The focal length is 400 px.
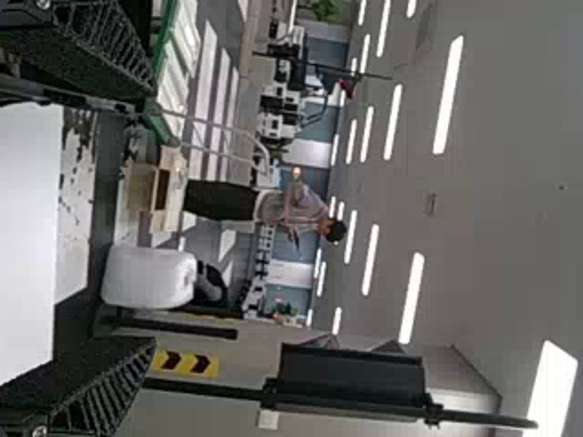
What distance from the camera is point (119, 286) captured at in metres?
2.482

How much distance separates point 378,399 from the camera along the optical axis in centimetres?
186.1

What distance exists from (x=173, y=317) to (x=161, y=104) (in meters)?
1.527

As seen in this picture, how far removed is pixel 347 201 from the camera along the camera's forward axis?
1026.5 cm

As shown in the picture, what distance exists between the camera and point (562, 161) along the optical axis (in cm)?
233.8

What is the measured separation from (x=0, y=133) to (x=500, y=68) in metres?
3.739

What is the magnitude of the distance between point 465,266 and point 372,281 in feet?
10.799

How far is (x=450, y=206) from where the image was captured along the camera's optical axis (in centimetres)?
390.2

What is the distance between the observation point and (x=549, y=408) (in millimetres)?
2125

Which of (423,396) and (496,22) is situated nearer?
(423,396)

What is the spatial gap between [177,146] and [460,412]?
253.5 centimetres

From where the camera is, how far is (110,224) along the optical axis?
101.27 inches

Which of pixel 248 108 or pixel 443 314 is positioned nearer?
pixel 443 314

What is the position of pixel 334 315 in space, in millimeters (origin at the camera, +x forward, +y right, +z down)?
(9326, 1022, 2307)

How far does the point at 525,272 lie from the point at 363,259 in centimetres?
487.8

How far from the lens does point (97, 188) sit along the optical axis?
2.321m

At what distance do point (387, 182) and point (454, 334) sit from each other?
356.9cm

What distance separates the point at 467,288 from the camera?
330.9 centimetres

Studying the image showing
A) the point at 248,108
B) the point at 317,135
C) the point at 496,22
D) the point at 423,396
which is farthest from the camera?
the point at 317,135

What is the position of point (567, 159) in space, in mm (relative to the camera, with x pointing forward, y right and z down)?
(2291, 1658, -356)

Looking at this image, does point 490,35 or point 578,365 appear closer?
point 578,365

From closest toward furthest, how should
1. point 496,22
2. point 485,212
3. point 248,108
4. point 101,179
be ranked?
1. point 101,179
2. point 485,212
3. point 496,22
4. point 248,108

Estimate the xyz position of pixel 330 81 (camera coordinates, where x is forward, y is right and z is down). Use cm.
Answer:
(687.1, 69.1, -240.9)
